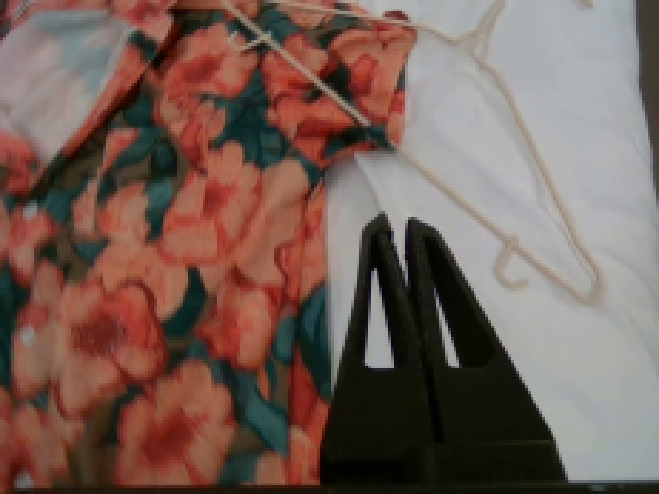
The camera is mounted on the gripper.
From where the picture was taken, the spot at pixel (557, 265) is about 29 cm away.
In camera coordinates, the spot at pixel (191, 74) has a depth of 40 cm.
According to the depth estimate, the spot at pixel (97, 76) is 42 cm from the camera.
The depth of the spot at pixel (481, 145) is 33 cm.
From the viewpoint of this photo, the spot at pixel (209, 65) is 40 cm away.
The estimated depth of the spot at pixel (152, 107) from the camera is 38 cm.
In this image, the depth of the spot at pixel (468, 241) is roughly 31 cm.
